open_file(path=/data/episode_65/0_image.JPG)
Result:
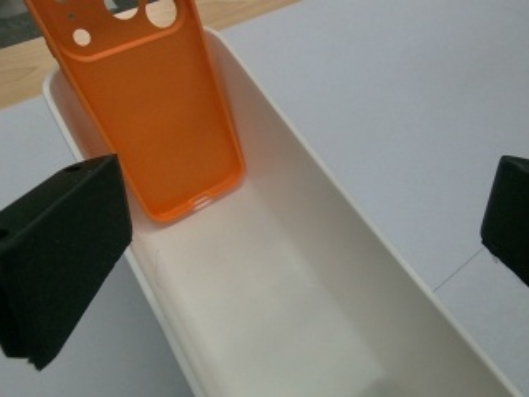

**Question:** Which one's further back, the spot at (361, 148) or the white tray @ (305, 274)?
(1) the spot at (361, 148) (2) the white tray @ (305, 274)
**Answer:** 1

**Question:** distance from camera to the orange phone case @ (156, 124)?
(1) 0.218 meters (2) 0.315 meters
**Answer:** 1

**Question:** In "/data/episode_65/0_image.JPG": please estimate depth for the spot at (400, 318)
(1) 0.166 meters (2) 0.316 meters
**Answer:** 1

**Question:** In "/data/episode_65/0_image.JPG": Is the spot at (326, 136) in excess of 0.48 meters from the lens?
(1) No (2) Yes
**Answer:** 1

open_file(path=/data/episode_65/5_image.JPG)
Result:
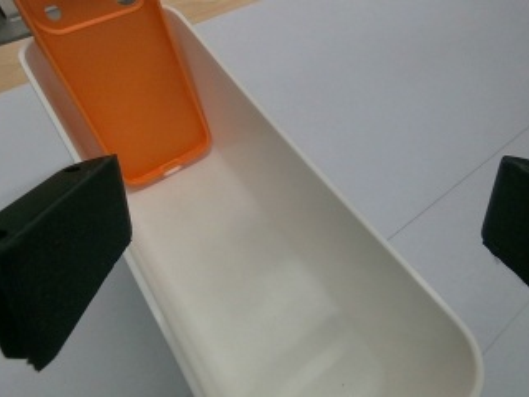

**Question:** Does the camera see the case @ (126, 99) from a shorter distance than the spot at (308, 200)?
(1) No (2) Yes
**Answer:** 1

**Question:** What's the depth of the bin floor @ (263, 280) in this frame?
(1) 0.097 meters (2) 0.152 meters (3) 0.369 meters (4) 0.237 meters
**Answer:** 4

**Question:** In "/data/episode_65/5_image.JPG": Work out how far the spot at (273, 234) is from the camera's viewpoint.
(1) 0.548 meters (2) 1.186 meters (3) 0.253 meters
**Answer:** 3

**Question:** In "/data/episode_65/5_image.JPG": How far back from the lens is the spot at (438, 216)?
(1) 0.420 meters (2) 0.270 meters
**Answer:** 2

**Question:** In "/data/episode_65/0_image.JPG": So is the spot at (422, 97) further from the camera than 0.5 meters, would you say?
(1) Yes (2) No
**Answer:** 2

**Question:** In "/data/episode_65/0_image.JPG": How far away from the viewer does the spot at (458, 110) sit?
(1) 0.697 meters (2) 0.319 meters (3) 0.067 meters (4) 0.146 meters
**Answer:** 2

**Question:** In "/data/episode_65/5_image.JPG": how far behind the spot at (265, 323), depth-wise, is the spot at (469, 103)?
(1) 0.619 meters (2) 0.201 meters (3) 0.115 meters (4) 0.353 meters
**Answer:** 3

